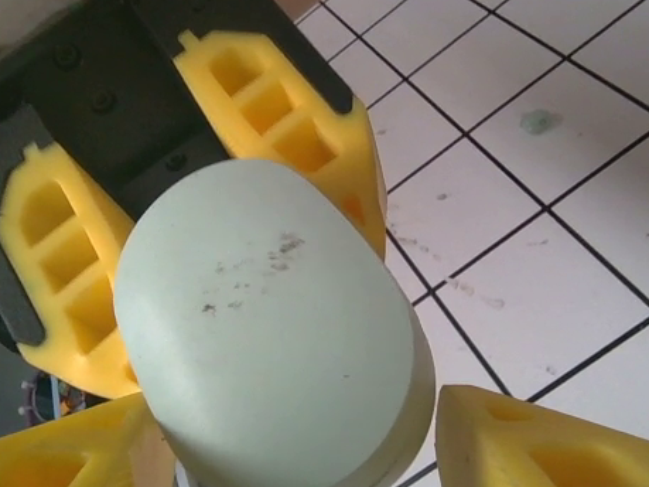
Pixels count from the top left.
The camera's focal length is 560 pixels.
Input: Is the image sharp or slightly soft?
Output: slightly soft and grainy
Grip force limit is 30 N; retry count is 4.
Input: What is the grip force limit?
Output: 30 N
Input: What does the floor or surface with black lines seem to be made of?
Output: white tiles
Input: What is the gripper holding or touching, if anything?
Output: a smooth, rounded pale green object
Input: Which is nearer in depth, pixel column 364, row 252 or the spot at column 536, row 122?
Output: pixel column 364, row 252
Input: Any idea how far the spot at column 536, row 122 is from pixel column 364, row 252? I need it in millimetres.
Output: 403
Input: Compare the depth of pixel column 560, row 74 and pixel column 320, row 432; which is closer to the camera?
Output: pixel column 320, row 432
